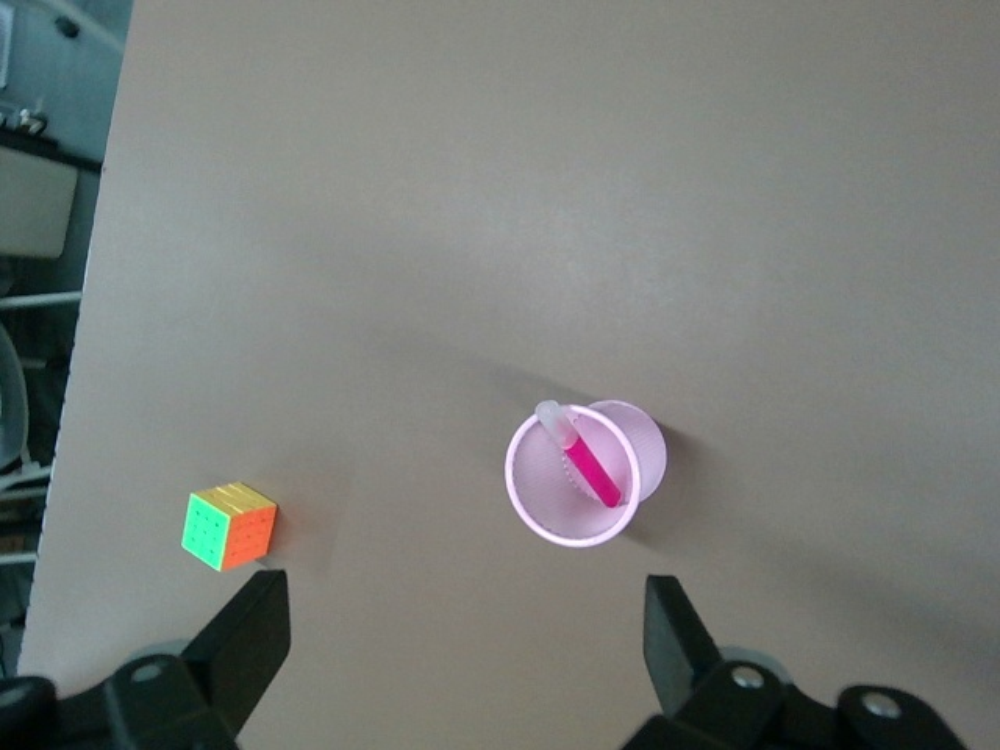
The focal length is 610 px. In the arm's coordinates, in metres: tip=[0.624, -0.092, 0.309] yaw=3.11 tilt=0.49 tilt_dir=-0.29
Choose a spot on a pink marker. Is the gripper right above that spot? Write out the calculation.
Pink marker: at (550, 413)
Going straight down, the gripper lands at: (685, 476)
Gap right in the image ≈ -0.058 m
Gap up in the image ≈ 0.049 m
Image right, in the arm's axes = (cos(yaw), sin(yaw)) = (cos(3.11), sin(3.11)) = (-1.000, 0.032)
Image up, in the arm's axes = (-sin(yaw), cos(yaw)) = (-0.032, -1.000)
Move = gap right · image right + gap up · image up = -0.058 · (-1.000, 0.032) + 0.049 · (-0.032, -1.000) = (0.056, -0.051) m
Target = tip + move = (0.624, -0.092) + (0.056, -0.051) = (0.680, -0.143) m
Length of the move = √(0.056² + (-0.051)²) = 0.076 m
Lined up (within 0.02 m)? 0.076 ≥ 0.02, so no
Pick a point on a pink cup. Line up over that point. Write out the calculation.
Pink cup: at (557, 503)
Going straight down, the gripper lands at: (685, 476)
Gap right in the image ≈ -0.081 m
Gap up in the image ≈ -0.018 m
Image right, in the arm's axes = (cos(yaw), sin(yaw)) = (cos(3.11), sin(3.11)) = (-1.000, 0.032)
Image up, in the arm's axes = (-sin(yaw), cos(yaw)) = (-0.032, -1.000)
Move = gap right · image right + gap up · image up = -0.081 · (-1.000, 0.032) + (-0.018) · (-0.032, -1.000) = (0.082, 0.015) m
Target = tip + move = (0.624, -0.092) + (0.082, 0.015) = (0.706, -0.077) m
Length of the move = √(0.082² + 0.015²) = 0.083 m
Lined up to begin with (within 0.02 m)? 0.083 ≥ 0.02, so no
